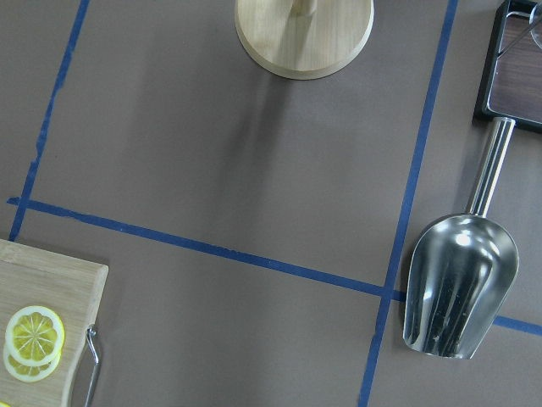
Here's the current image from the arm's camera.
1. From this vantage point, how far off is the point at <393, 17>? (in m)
0.431 m
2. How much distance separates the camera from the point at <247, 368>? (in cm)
40.2 cm
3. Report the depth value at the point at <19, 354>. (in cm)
38.8 cm
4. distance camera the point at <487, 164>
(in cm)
36.2 cm
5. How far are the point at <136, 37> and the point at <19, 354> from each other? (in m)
0.353 m
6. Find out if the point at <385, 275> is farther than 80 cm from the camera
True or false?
false
